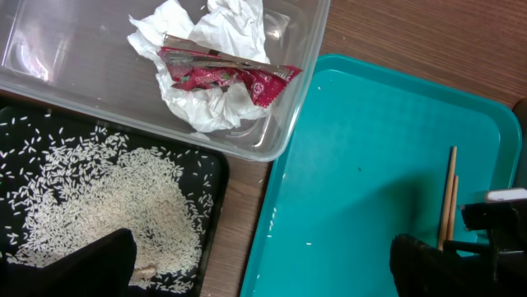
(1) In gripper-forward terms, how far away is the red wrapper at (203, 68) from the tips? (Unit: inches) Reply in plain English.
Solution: For the fingertips to be even with the red wrapper at (203, 68), the arm must advance 7.4 inches.
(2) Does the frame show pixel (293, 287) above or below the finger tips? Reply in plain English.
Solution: Pixel (293, 287) appears below the finger tips in the frame.
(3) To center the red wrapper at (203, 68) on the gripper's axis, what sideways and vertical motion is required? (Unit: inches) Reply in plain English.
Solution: To point right at the red wrapper at (203, 68), I need to shift 2.2 inches left and 1.2 inches up.
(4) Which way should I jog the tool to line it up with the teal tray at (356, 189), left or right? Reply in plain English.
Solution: To grasp the teal tray at (356, 189), the jaws have to slide right.
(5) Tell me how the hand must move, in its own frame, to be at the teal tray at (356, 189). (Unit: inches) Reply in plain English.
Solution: In the end effector's own frame, reaching the teal tray at (356, 189) takes a move of 4.5 inches right, 4.6 inches down and 8.0 inches forward.
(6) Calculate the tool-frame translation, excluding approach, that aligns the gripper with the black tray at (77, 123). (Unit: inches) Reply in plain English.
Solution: In the gripper's own frame, pointing the fingers straight at the black tray at (77, 123) calls for a shift of 8.1 inches left and 1.2 inches down.
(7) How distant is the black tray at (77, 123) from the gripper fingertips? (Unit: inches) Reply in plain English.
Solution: The straight-line distance between the gripper tips and the black tray at (77, 123) is 11.6 inches.
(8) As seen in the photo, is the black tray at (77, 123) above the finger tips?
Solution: Yes.
